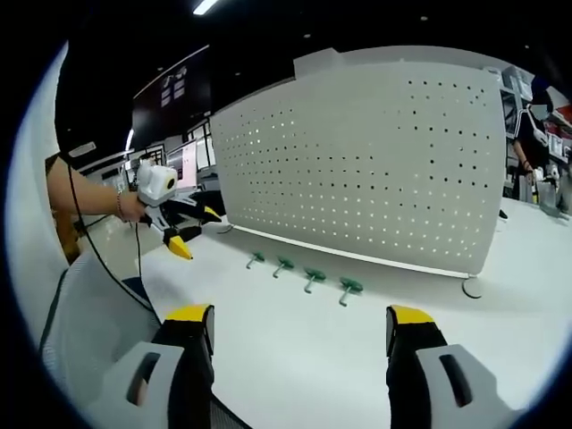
Prompt: Is the white table @ 295,349 or the end hook @ 348,289 the nearer one?
Response: white table

Prompt: Looking at this photo, is point 223,178 or point 372,182 farther from where the picture was taken?
Response: point 223,178

Prompt: What's the 3D distance the perforated mounting plate @ 366,165 to the white table @ 295,349? (in cm) Round it. Digits only.
Response: 30

Prompt: Which one is closer up, point 401,311 or the perforated mounting plate @ 366,165?
Response: point 401,311

Prompt: Point 399,182 to point 138,167, how far? (in cm) Round it. Digits only.
Response: 47

Prompt: Now determine: point 245,349 or point 400,323, which is farther from the camera?
Response: point 245,349

Prompt: How distant is point 223,178 from the end hook @ 348,289? (in cm) Round it. Digits only.
Response: 48

Prompt: Point 399,182 — depth? (in cm) Round it. Digits only.
Response: 28

